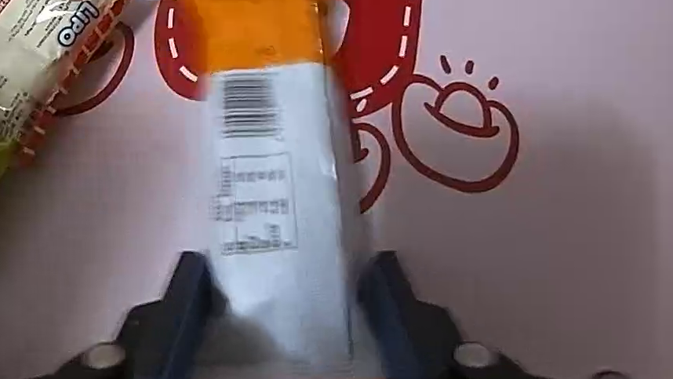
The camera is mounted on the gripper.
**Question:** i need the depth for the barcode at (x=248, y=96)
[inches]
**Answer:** about 5 inches

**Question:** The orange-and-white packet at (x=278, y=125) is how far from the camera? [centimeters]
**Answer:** about 13 centimeters

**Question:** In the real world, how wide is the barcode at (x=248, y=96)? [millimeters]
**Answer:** about 15 millimeters

